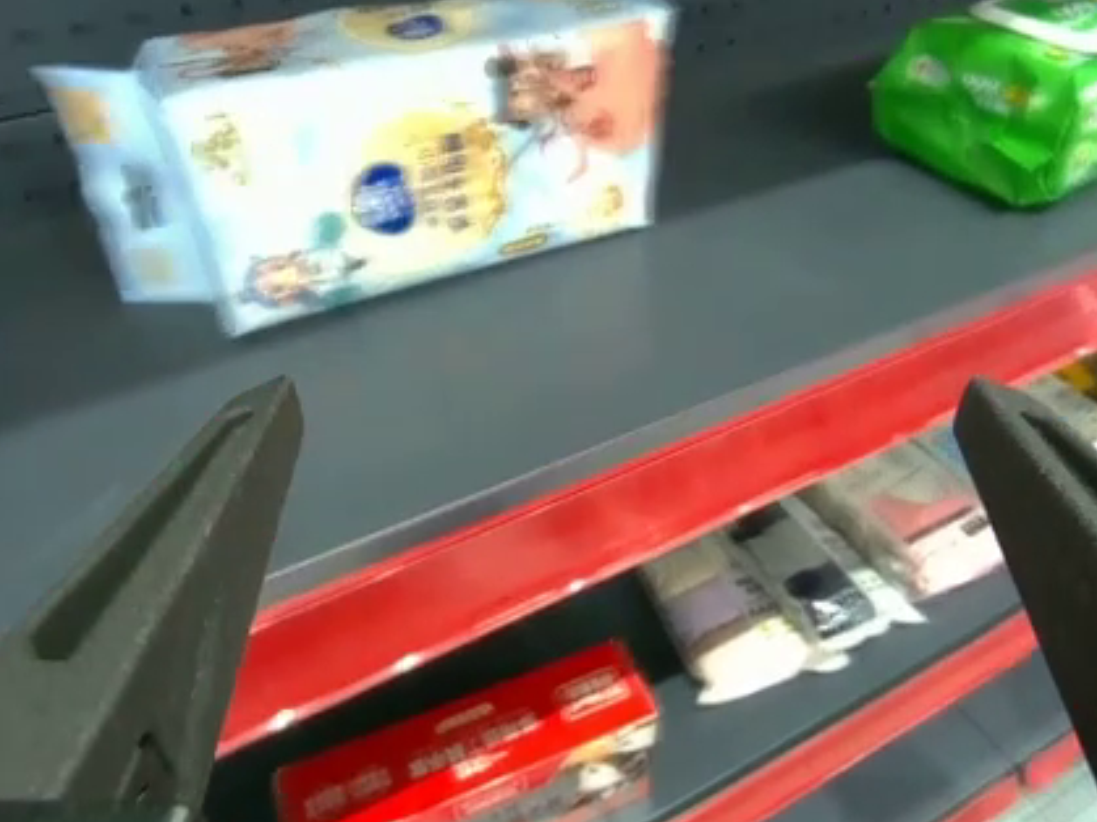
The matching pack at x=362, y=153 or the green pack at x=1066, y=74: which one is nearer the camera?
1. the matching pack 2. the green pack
1

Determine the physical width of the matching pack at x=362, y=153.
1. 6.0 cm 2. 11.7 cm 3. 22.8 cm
2

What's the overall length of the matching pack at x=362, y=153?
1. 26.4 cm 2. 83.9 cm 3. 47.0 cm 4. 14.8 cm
1

